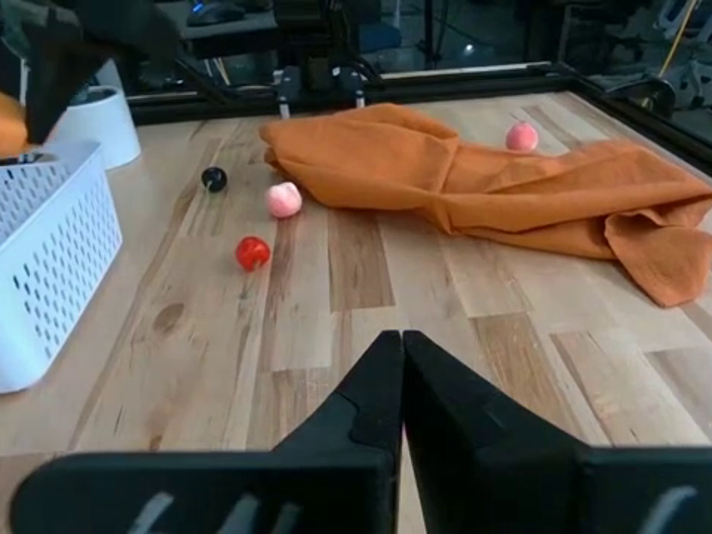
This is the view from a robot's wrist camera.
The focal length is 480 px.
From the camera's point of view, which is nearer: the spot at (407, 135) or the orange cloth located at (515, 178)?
the orange cloth located at (515, 178)

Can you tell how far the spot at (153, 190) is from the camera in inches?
20.0 inches

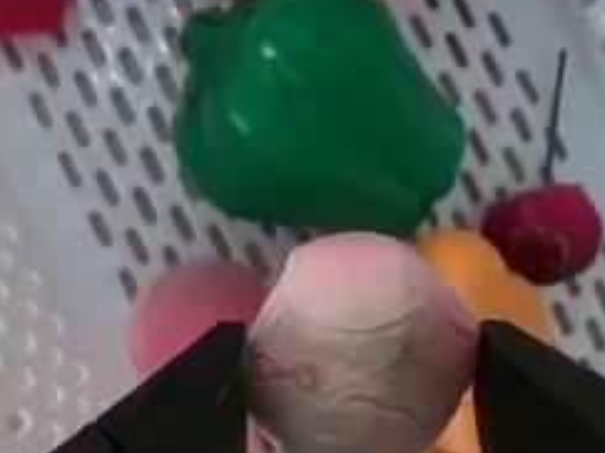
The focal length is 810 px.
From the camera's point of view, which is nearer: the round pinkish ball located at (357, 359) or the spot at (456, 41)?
the round pinkish ball located at (357, 359)

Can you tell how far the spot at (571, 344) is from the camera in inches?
7.2 inches

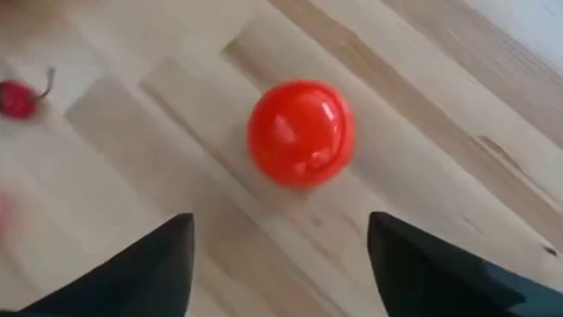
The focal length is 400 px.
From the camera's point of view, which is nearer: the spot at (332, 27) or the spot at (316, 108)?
the spot at (316, 108)

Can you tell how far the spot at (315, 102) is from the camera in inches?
7.6 inches

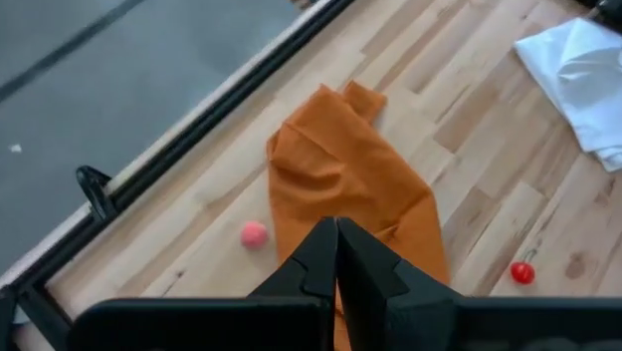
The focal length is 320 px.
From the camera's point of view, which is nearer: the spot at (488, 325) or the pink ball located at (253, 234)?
the spot at (488, 325)

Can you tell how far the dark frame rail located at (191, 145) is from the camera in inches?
17.7 inches

